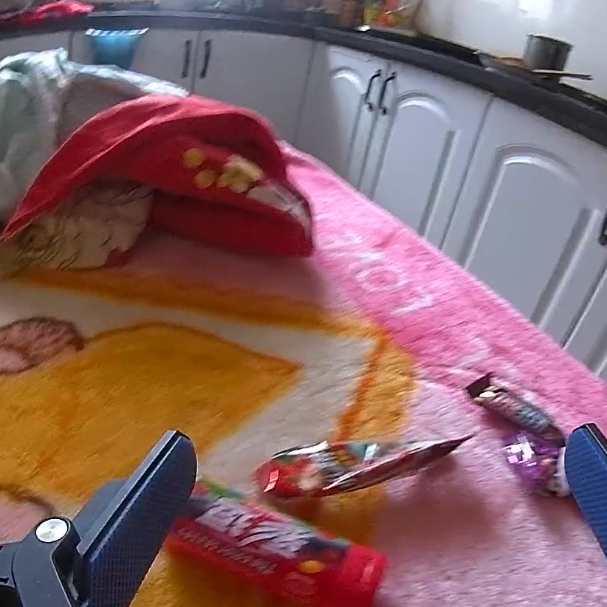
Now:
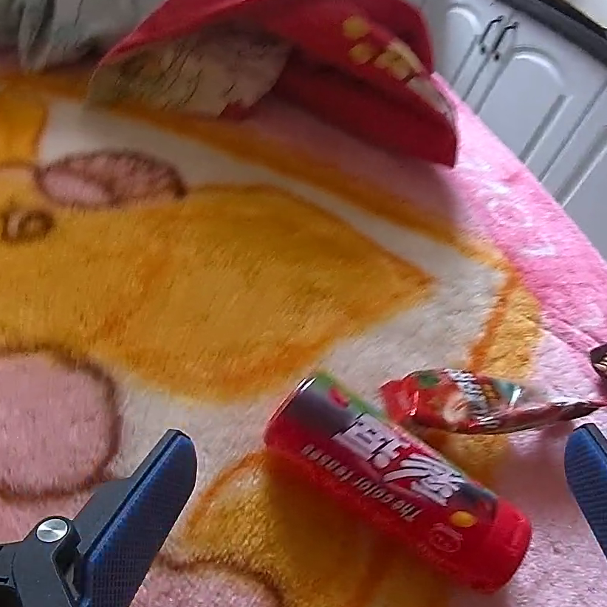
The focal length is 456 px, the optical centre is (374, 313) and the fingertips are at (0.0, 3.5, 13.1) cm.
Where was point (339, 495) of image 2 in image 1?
[214, 562]
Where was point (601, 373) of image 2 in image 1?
[482, 404]
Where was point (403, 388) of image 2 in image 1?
[268, 469]
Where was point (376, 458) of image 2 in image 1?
[230, 529]
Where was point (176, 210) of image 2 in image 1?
[77, 361]
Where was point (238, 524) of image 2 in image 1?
[153, 595]
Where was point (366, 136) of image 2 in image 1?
[232, 248]
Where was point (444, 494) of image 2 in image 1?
[291, 549]
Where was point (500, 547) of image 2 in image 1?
[351, 585]
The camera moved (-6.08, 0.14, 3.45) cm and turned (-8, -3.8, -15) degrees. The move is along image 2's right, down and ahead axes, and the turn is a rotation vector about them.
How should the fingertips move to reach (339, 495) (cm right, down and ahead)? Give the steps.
In image 1: (214, 562)
Lens distortion: too large to triangulate
Estimated depth ≈ 13.2 cm
Right of the camera ≈ -1.1 cm
Down from the camera ≈ 5.6 cm
Offset = (right, down, depth) - fingertips = (-1.1, 5.6, 13.2) - (0.0, 3.5, 13.1) = (-1.1, 2.1, 0.1) cm
Between the fingers? no
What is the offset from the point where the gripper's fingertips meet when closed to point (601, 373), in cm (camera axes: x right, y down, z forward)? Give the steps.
In image 1: (482, 404)
Lens distortion: too large to triangulate
Estimated depth ≈ 24.6 cm
Right of the camera ≈ 13.5 cm
Down from the camera ≈ 3.6 cm
Offset = (right, down, depth) - fingertips = (13.5, 3.6, 24.6) - (0.0, 3.5, 13.1) = (13.5, 0.1, 11.5) cm
Between the fingers? no
